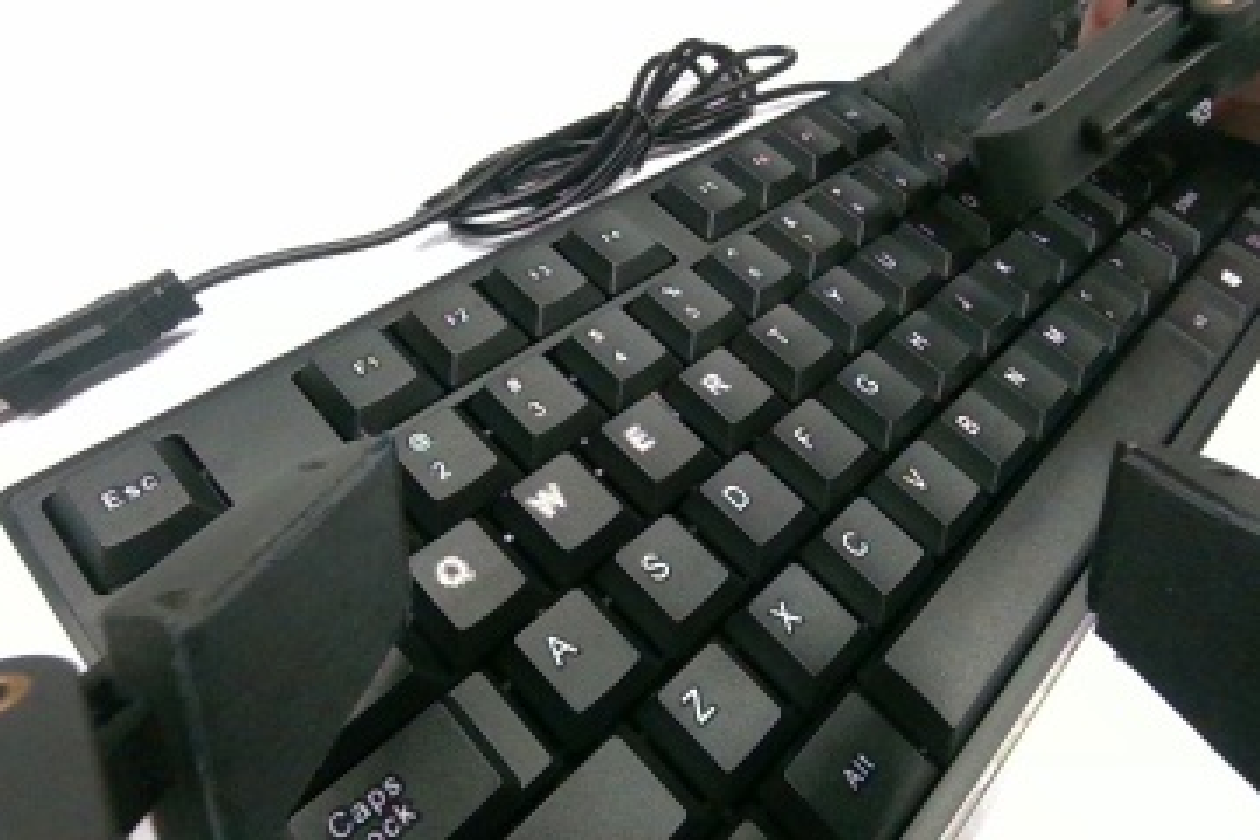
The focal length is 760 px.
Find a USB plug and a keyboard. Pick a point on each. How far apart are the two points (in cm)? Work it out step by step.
USB plug: at (26, 372), depth ≈ 13.2 cm
Keyboard: at (757, 407), depth ≈ 13.9 cm
Difference across the image ≈ 12.9 cm
Depth difference = 13.9 - 13.2 = 0.7 cm
Straight-line distance = √(difference across the image² + depth difference²) = √(12.9² + 0.7²) = 12.9 cm
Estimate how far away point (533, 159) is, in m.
0.190
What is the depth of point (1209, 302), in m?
0.184
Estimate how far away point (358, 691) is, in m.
0.078
